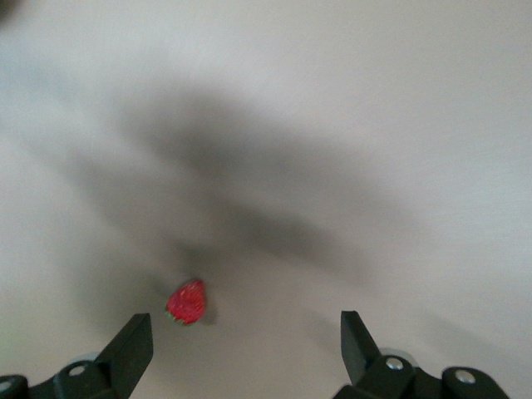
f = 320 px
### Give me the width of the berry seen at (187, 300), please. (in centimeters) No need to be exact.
Roughly 4 centimeters

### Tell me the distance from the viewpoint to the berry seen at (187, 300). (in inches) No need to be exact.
Roughly 11 inches

